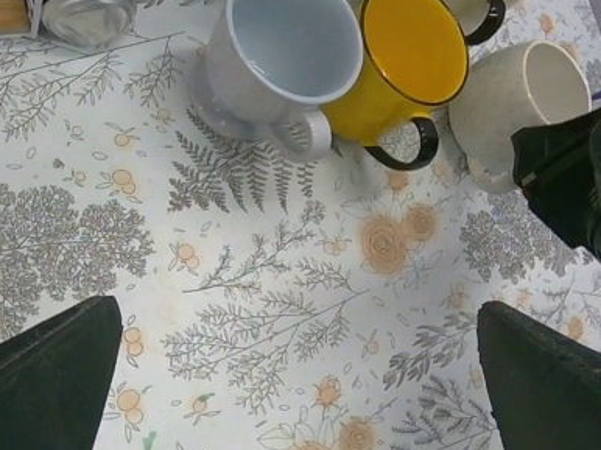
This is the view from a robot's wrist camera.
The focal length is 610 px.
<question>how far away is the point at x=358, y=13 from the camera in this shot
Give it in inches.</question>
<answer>approx. 15.0 in</answer>
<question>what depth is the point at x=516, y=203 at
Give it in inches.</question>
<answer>approx. 21.1 in</answer>
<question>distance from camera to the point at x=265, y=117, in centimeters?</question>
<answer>approx. 36.3 cm</answer>
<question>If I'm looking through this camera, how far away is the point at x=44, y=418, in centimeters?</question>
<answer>approx. 10.7 cm</answer>
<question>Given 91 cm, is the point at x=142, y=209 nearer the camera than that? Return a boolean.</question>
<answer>true</answer>
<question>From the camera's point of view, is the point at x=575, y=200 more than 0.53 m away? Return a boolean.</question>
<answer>false</answer>
